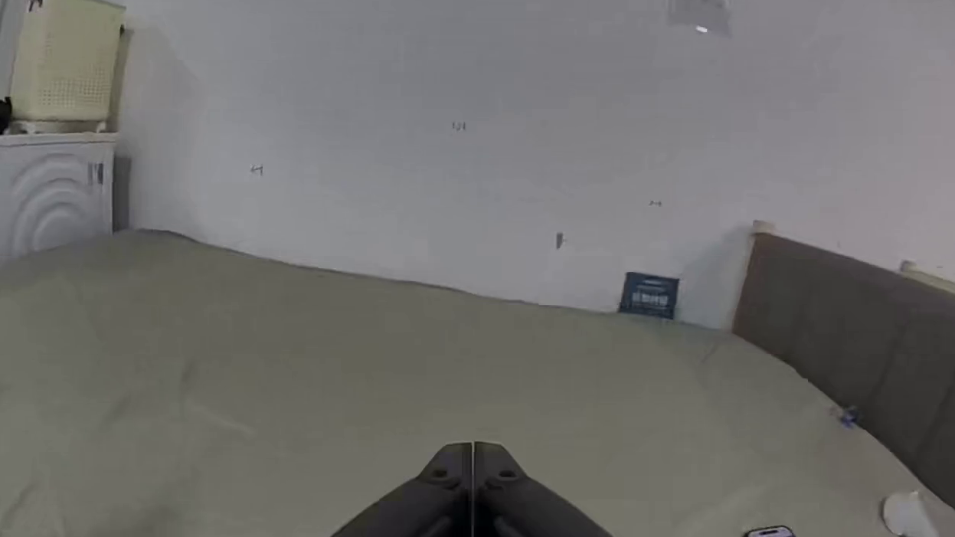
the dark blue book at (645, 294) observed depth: 1.279 meters
